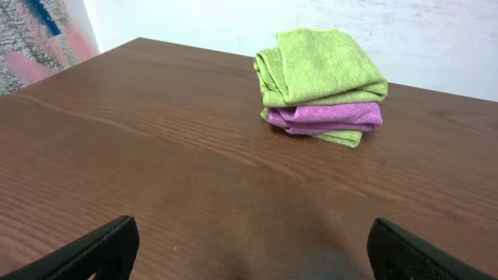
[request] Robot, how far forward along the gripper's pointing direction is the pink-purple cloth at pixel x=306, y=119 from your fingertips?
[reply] 230 millimetres forward.
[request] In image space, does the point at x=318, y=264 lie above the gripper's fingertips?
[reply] No.
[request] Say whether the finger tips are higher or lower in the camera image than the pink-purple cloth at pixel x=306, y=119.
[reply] In the camera image, the finger tips appear lower than the pink-purple cloth at pixel x=306, y=119.
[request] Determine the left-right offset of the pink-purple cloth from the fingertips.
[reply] Around 71 millimetres right.
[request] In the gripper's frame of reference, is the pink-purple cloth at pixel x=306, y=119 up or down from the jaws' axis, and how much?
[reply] Go 45 millimetres down.
